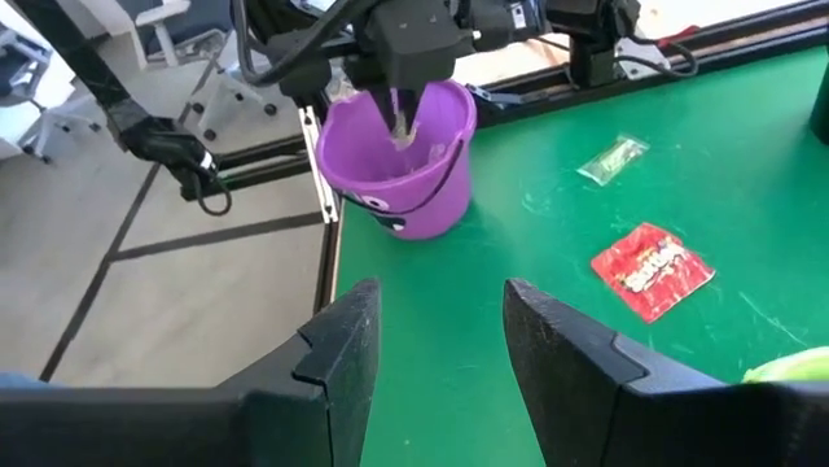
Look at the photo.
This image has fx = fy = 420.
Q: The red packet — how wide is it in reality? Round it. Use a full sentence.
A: The estimated width of the red packet is 3 in.
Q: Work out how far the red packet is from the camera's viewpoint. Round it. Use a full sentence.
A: Along the camera's viewing axis, the red packet is 15 in out.
